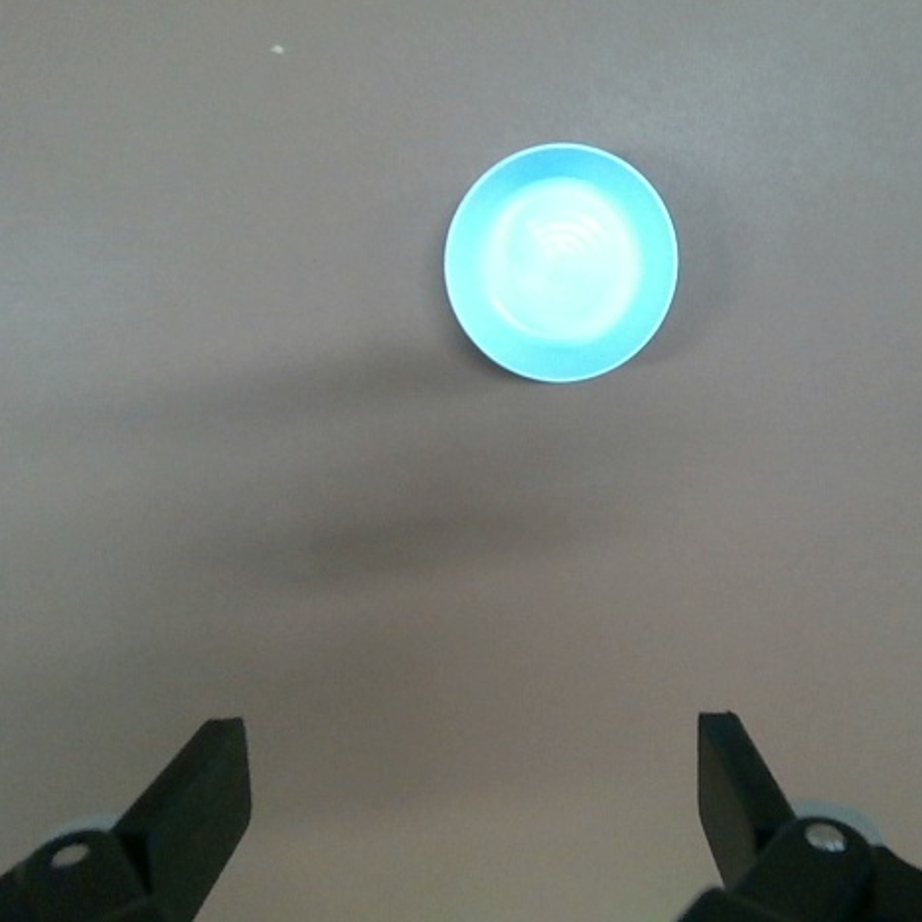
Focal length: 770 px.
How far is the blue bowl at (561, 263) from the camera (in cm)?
41.1
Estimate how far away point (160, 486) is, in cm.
47.4
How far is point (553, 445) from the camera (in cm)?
46.0
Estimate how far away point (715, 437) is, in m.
0.45
